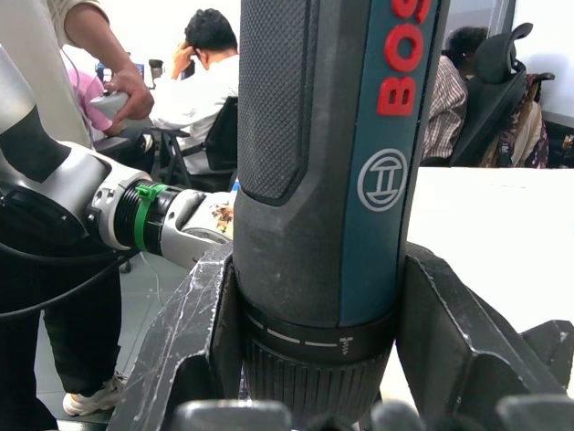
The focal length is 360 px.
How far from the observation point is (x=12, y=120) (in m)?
0.217

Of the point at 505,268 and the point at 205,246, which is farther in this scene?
the point at 505,268

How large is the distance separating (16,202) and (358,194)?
0.259m

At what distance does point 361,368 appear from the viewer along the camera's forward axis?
0.076 m

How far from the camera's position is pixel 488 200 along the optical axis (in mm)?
541

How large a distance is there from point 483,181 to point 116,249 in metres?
0.593

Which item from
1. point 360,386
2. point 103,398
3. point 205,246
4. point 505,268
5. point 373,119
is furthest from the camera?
point 103,398

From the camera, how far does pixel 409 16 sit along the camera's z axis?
5.6 centimetres

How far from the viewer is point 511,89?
0.963 meters

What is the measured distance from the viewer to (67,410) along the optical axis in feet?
3.206

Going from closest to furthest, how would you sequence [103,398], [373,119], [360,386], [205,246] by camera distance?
[373,119], [360,386], [205,246], [103,398]

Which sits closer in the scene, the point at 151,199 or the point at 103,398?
the point at 151,199

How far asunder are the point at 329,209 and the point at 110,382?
3.677 ft

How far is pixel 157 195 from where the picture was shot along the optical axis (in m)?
0.253

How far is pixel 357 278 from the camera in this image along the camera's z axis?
6.6 cm

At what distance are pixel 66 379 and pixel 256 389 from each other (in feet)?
3.489

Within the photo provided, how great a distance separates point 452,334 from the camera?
6.0cm

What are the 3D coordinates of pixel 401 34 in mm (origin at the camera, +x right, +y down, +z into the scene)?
(18, -29, 56)

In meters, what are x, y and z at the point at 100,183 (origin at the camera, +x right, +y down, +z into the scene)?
(-0.139, -0.024, 0.267)

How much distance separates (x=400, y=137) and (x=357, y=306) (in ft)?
0.106

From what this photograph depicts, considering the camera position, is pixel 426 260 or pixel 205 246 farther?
pixel 205 246

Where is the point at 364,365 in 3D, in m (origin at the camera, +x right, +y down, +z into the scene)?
(0.017, 0.032, 0.076)
